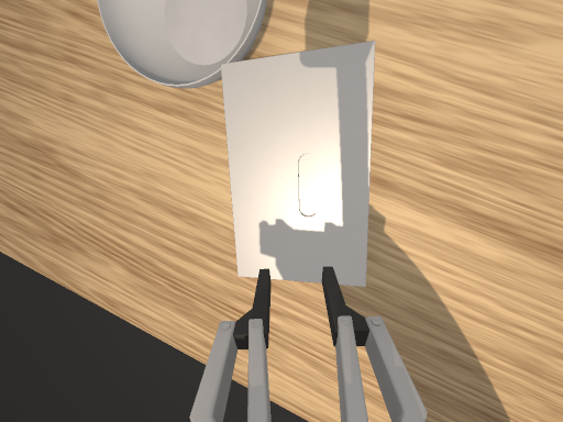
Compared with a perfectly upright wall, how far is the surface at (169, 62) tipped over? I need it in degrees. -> 52
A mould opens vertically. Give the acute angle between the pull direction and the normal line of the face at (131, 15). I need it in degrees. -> 52
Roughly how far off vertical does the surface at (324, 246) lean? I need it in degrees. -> 90
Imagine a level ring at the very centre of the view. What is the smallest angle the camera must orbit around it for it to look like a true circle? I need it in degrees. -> 18
